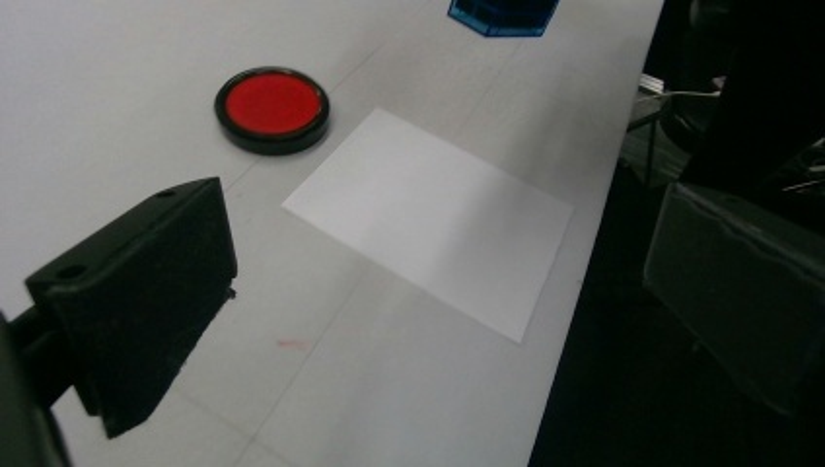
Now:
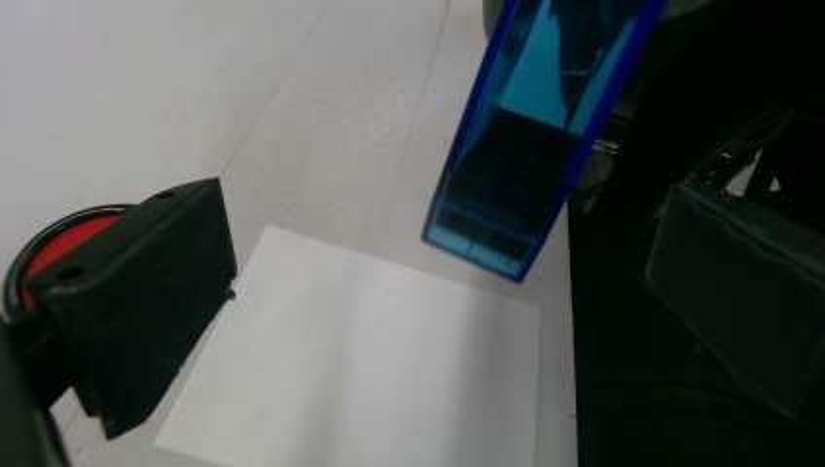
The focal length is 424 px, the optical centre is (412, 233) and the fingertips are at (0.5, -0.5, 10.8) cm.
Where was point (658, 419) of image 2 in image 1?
[655, 308]
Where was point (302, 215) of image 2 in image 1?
[403, 107]
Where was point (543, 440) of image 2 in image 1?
[548, 289]
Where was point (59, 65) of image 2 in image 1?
out of view
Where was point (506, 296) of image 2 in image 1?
[537, 188]
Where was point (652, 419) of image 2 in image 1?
[650, 307]
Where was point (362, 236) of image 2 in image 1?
[443, 129]
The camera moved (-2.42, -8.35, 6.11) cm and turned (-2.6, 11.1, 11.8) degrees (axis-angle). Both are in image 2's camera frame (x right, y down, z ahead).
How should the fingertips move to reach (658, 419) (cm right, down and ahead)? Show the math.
Match in image 1: (655, 308)
Lens distortion: small
Without the rotation = (655, 308) rotated by (2.6, -11.1, -11.8) degrees = (562, 244)
Shift in y = 244 - 419 = -175 px
Pixels from centre = 244 - 233 = 11 px
Depth = (focal length × move down - pixels from centre × move ahead) / shift = (424 × (-8.35) - 11 × 6.11) / (-175) = (-3540.4 - 67.21) / (-175) = -3607.61 / (-175) = 20.6 cm
Right of the camera ≈ 12.1 cm
Down from the camera ≈ 9.1 cm
From the fingertips = (right, down, depth) - fingertips = (12.1, 9.1, 20.6) - (0.5, -0.5, 10.8) = (11.6, 9.6, 9.8) cm
Is that point where the fingertips would close? no
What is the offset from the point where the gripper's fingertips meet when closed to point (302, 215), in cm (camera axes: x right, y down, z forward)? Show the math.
Match in image 1: (403, 107)
Lens distortion: small
Without the rotation = (403, 107) rotated by (2.6, -11.1, -11.8) degrees = (290, 95)
Shift in y = 95 - 215 = -120 px
Pixels from centre = 95 - 233 = -138 px
Depth = (focal length × move down - pixels from centre × move ahead) / shift = (424 × (-8.35) - (-138) × 6.11) / (-120) = (-3540.4 - (-843.18)) / (-120) = -2697.22 / (-120) = 22.5 cm
Right of the camera = (x - centre x) × depth / focal length = (302 - 412) × 22.5 / 424 = -5.8 cm
Down from the camera = (y - centre y) × depth / focal length = (215 - 233) × 22.5 / 424 = -1.0 cm
From the fingertips = (right, down, depth) - fingertips = (-5.8, -1.0, 22.5) - (0.5, -0.5, 10.8) = (-6.3, -0.5, 11.7) cm
Is that point where the fingertips would close? no
